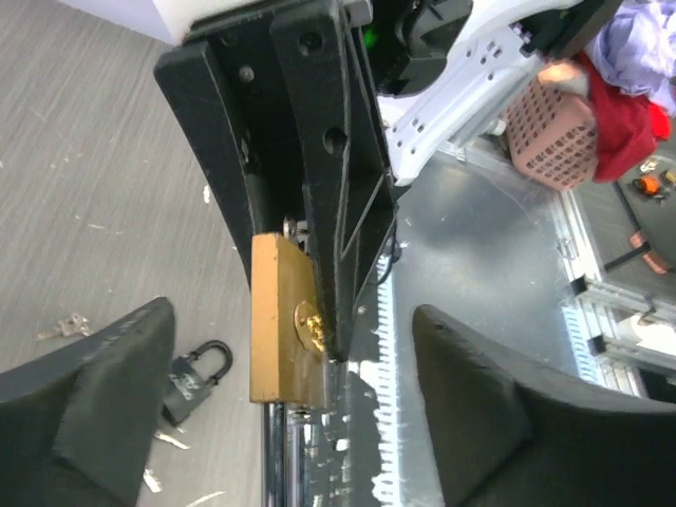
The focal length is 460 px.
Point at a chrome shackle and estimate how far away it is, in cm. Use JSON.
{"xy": [294, 455], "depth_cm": 14.1}
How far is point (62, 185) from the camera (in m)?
0.56
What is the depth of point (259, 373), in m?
0.13
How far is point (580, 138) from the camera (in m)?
0.81
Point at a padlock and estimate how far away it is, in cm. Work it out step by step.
Position in the image: (281, 318)
Endpoints: (286, 403), (290, 240)
Apparent size = sqrt((290 - 286)**2 + (403 - 240)**2) = 163 px
Actual size ~ 5.2 cm
Distance from the camera = focal length * actual size / apparent size = 460 * 5.2 / 163 = 14.7 cm
